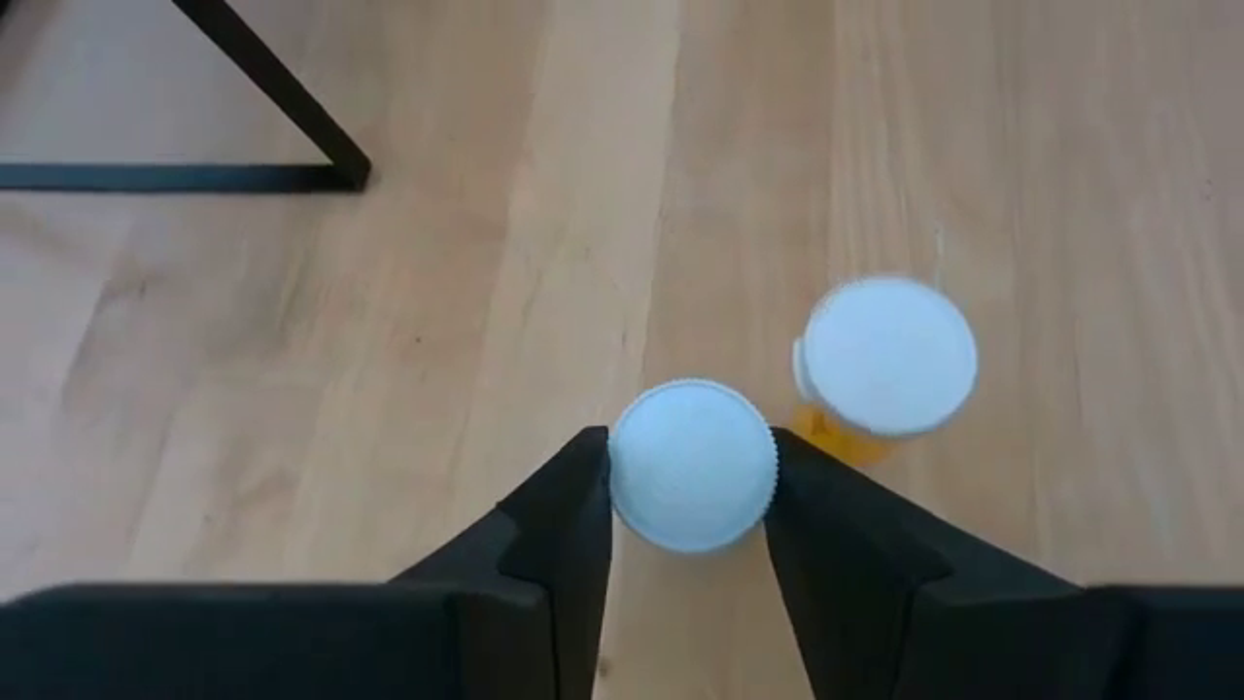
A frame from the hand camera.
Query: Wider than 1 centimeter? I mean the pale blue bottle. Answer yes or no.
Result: Yes.
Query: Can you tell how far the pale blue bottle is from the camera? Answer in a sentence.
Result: From the viewpoint of this photo, the pale blue bottle is 9.1 centimeters away.
